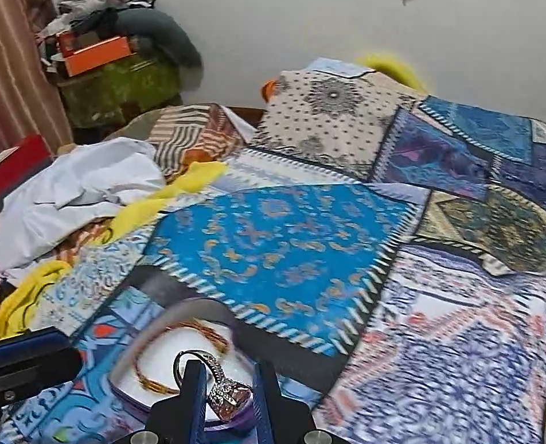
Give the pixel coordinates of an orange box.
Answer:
[97, 55]

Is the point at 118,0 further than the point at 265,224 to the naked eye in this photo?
Yes

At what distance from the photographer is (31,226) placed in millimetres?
636

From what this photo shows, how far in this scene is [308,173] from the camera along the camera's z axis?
22.05 inches

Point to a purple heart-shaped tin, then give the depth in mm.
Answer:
(131, 393), 193 mm

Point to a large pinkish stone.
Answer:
[229,393]

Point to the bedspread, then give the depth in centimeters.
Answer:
(464,307), 25.3 centimeters

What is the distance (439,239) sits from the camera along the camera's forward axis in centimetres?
34.9

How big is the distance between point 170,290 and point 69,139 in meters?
1.71

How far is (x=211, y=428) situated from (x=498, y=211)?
0.41m

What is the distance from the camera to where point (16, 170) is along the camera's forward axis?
37.40 inches

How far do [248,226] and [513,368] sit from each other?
0.26 m

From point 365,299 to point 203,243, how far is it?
6.03 inches

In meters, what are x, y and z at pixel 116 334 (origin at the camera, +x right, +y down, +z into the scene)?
(-0.128, 0.090, 0.260)

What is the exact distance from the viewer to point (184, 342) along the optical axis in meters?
0.23

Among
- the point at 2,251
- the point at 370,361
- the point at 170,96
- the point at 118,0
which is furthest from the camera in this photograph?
the point at 170,96

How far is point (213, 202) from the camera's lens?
36.9 centimetres

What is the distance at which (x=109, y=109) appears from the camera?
1.42 metres

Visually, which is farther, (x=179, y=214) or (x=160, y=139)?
(x=160, y=139)

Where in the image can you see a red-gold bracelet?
[204, 330]

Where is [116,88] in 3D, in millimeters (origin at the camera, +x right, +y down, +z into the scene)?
(-648, -610, 1362)

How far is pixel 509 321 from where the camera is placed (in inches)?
8.05
